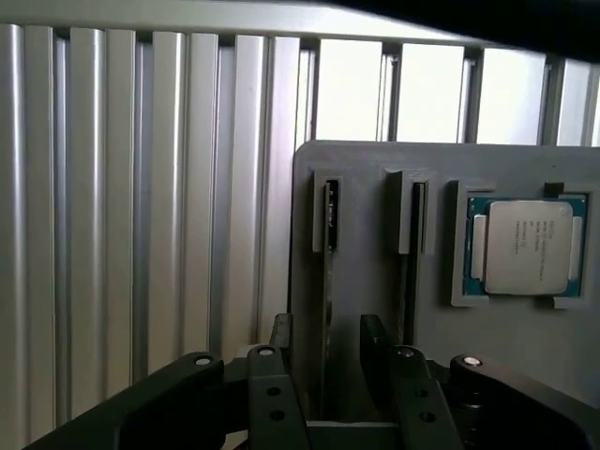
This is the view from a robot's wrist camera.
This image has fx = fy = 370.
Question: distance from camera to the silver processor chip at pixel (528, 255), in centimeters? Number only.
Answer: 16.4

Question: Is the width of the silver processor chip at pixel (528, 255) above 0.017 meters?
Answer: yes

